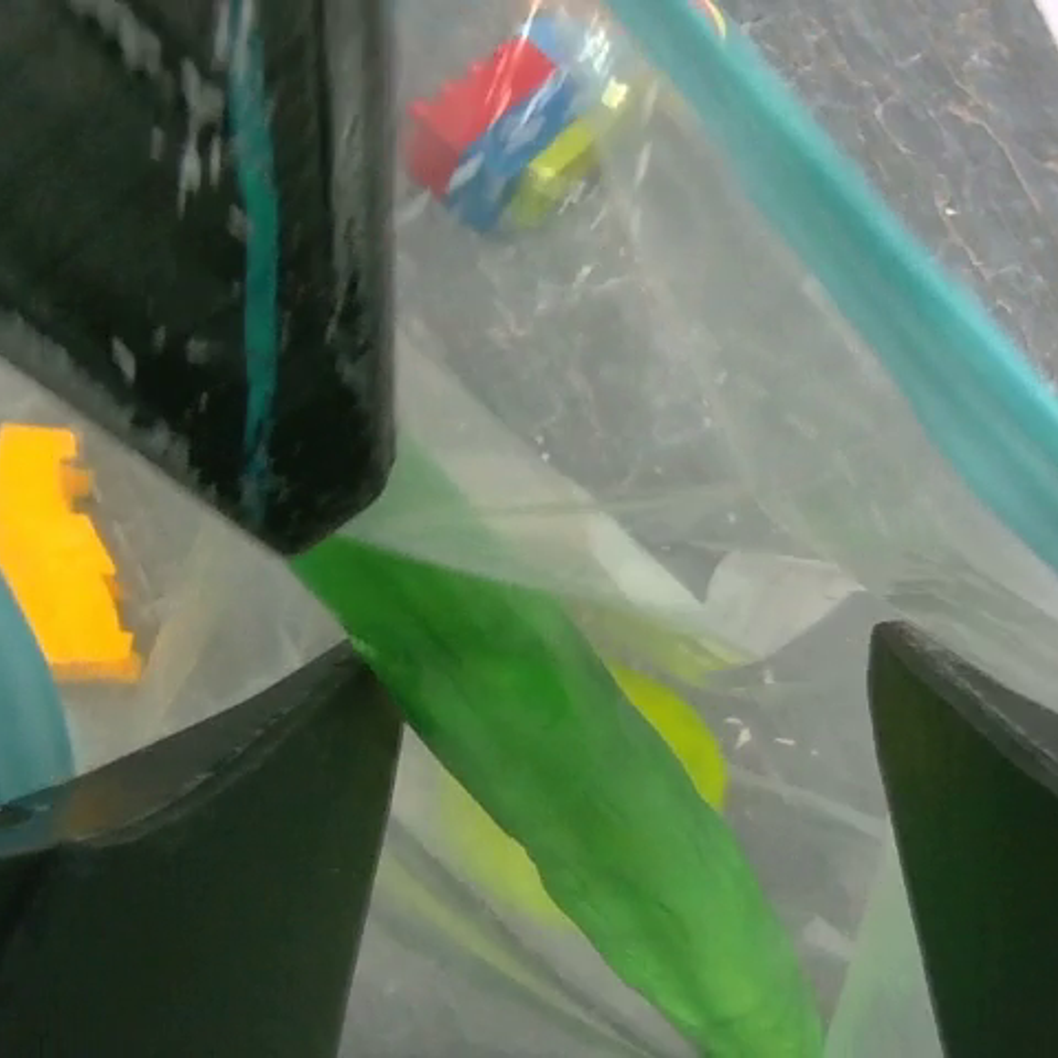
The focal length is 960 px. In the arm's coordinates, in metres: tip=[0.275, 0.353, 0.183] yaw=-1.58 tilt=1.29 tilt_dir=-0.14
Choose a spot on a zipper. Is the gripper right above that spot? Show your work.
Zipper: pixel (1043, 463)
Where the gripper would land: (411, 771)
Error right in the picture ≈ 0.283 m
Error up in the picture ≈ 0.157 m
Picture right, in the arm's axes = (cos(yaw), sin(yaw)) = (cos(-1.58), sin(-1.58)) = (-0.009, -1.000)
Picture up, in the arm's axes = (-sin(yaw), cos(yaw)) = (1.000, -0.009)
Move = error right * picture right + error up * picture up = 0.283 * (-0.009, -1.000) + 0.157 * (1.000, -0.009) = (0.154, -0.284) m
Target = tip + move = (0.275, 0.353) + (0.154, -0.284) = (0.429, 0.069) m
Length of the move = sqrt(0.154^2 + (-0.284)^2) = 0.323 m
Lined up (within 0.02 m)? 0.323 >= 0.02, so no
